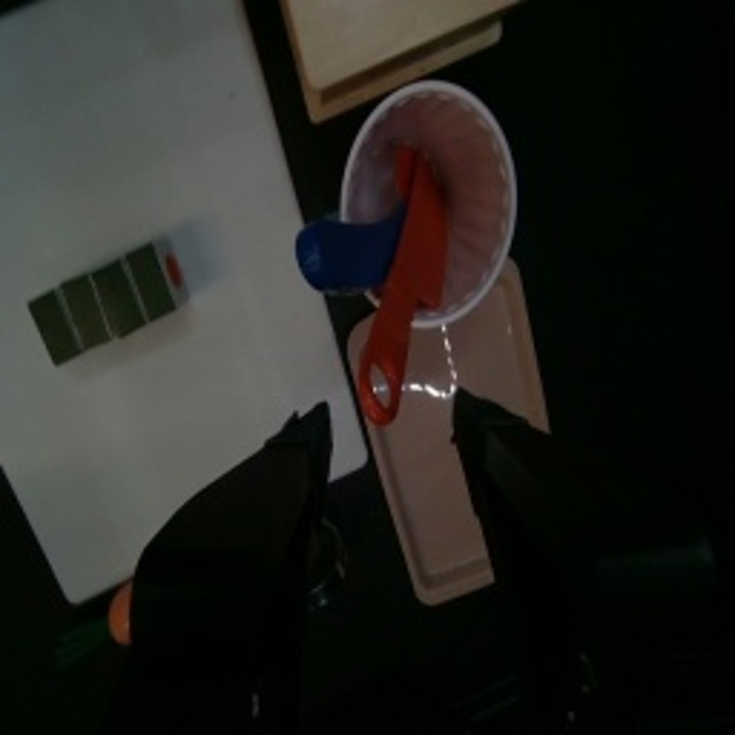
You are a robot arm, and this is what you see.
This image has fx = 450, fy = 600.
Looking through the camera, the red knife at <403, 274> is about 23.4 centimetres away.
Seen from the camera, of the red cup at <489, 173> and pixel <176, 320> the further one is pixel <176, 320>.
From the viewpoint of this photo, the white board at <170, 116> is 30.3 centimetres away.
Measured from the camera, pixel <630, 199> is 36.0 centimetres away.
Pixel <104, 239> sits 31.2 centimetres from the camera.
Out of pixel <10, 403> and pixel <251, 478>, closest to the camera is pixel <251, 478>.
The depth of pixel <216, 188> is 31.6 centimetres.
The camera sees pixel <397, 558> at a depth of 39.6 centimetres.
